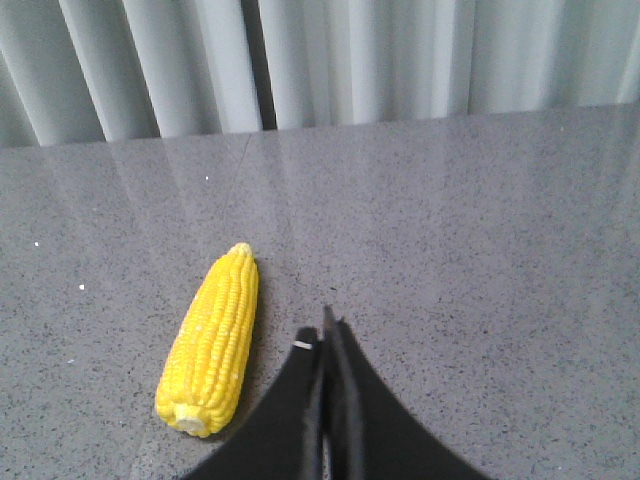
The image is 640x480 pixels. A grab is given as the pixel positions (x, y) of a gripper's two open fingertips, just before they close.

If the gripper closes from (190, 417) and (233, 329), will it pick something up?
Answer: No

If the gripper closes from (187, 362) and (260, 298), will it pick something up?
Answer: No

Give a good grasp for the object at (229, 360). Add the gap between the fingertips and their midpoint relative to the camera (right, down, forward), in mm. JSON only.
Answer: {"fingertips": [[181, 321], [273, 340]], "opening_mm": 78, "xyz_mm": [-68, 77, 370]}

